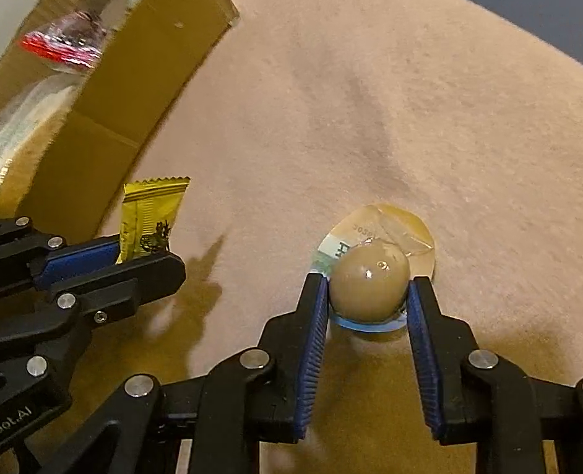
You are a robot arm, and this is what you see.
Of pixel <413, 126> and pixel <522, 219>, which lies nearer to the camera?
Closer: pixel <522, 219>

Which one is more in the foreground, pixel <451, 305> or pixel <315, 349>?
It looks like pixel <315, 349> is nearer.

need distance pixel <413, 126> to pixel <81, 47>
Around 181 mm.

